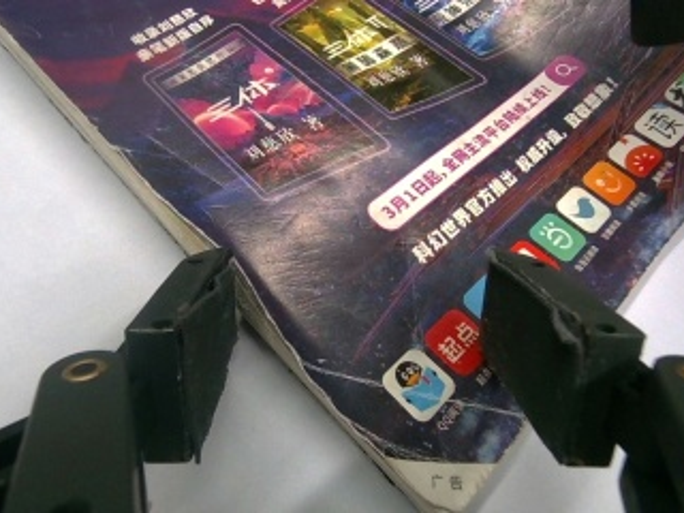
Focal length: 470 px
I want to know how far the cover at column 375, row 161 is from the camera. 13.0 cm
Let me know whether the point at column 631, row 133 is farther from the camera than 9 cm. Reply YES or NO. YES
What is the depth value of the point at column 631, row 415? 6.5 cm
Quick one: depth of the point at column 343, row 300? 10.6 cm
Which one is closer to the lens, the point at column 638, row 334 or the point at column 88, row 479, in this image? the point at column 88, row 479
